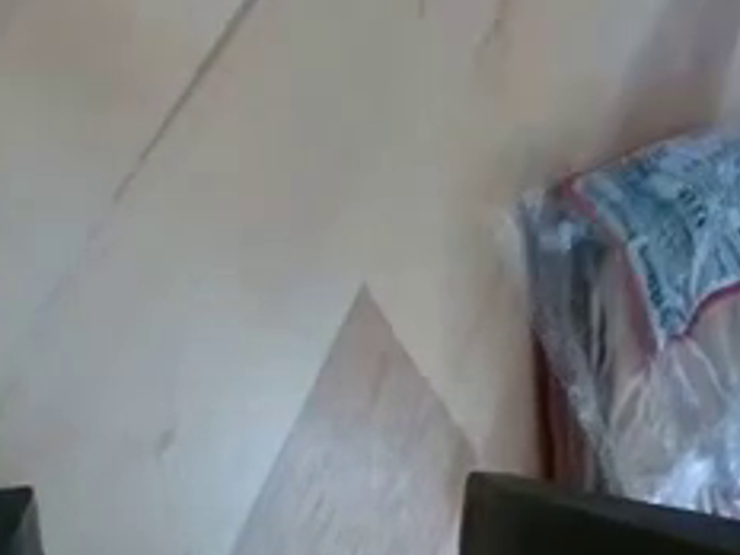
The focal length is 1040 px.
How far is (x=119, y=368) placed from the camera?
118 mm

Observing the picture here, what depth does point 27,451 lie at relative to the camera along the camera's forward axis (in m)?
0.11

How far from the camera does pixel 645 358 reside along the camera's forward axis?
0.20m

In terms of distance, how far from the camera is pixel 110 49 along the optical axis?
120mm

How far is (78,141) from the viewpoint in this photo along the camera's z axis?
115mm

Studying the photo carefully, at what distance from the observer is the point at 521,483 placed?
9.9 cm

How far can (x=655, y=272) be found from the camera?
0.20 m
